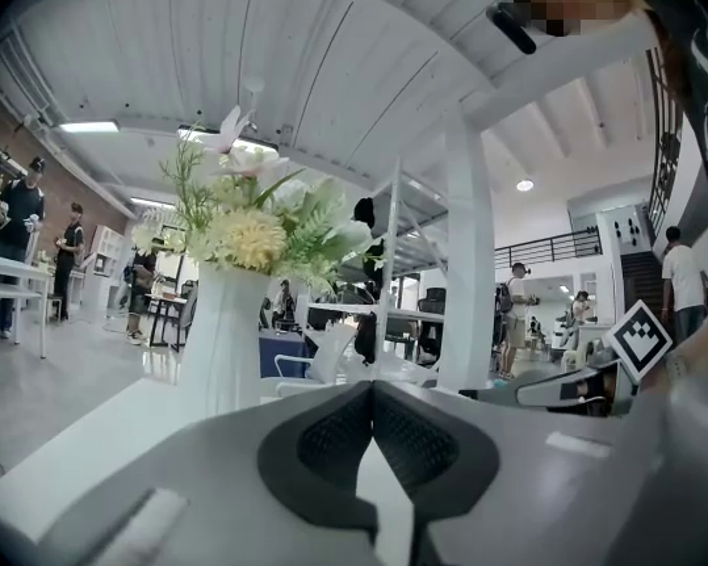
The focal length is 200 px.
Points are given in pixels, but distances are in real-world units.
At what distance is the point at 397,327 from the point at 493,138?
468.4 centimetres

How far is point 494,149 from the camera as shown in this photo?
3.545m

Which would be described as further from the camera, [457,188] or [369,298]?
[369,298]

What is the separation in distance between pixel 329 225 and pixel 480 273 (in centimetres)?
112.2

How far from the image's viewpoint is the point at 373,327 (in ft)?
3.337

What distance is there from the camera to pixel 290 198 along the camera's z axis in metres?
0.220

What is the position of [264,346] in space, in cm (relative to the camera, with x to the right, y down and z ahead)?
(-77.0, 53.6, 159.7)

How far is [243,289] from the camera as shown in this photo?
0.179 m

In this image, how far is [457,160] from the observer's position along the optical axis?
1.245m

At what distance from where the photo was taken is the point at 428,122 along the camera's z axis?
163.1cm

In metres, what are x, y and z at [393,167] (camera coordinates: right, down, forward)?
(0.508, -1.564, 2.412)

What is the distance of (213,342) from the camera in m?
0.162

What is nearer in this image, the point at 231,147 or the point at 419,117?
the point at 231,147

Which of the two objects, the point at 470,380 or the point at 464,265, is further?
the point at 464,265

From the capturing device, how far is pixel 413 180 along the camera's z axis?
1226mm

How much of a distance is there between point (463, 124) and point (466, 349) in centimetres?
173.5

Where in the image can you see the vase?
(226, 335)

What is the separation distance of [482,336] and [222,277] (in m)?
1.240
